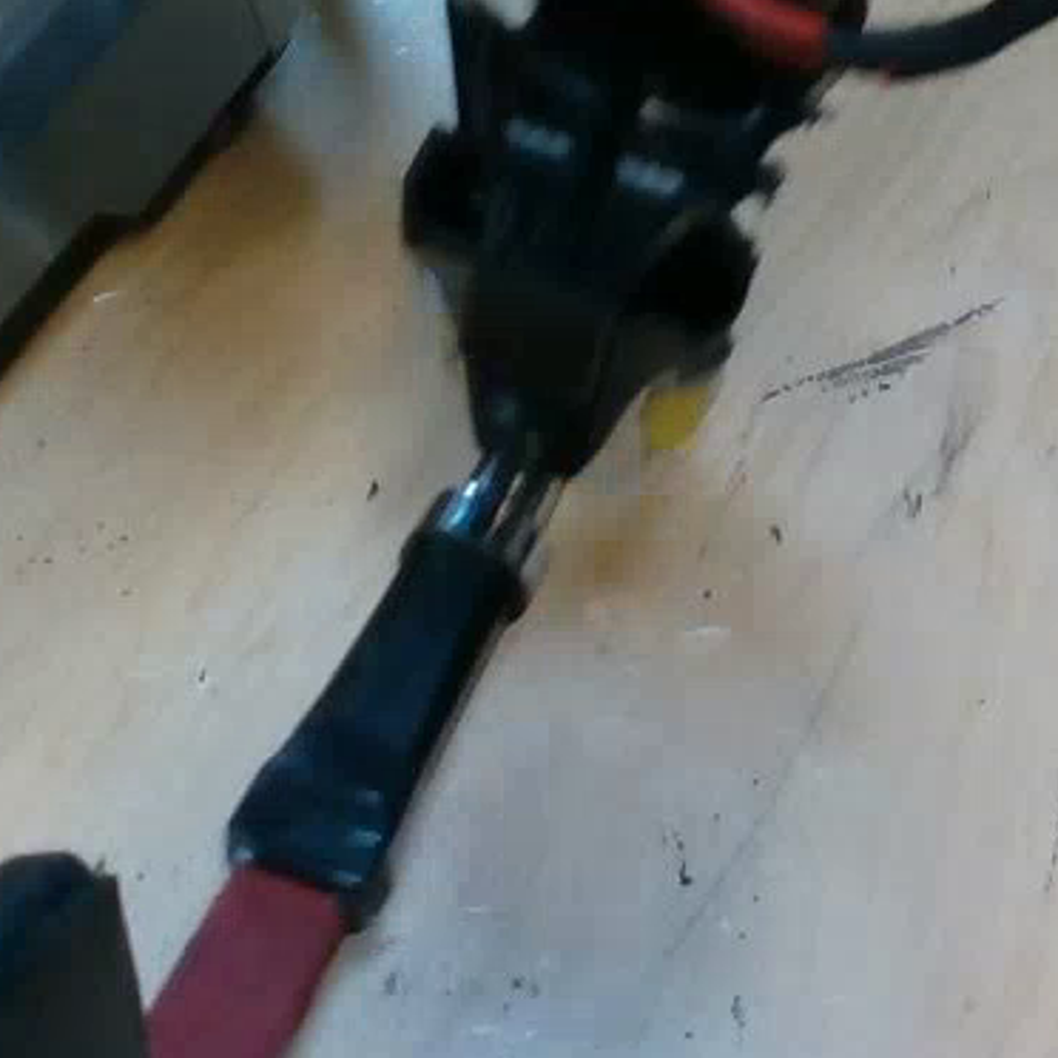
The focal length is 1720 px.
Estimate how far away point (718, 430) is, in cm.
37.4
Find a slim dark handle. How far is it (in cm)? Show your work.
Pixel: (319, 811)
Opposite edges: (297, 874), (465, 538)
Apparent size = √((465 − 297)² + (874 − 538)²) = 376 px
Physical size ≈ 7.0 cm
Depth = focal length × physical size / apparent size = 1720 × 7.0 / 376 = 32.0 cm
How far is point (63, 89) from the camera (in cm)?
33.8
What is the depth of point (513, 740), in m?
0.334
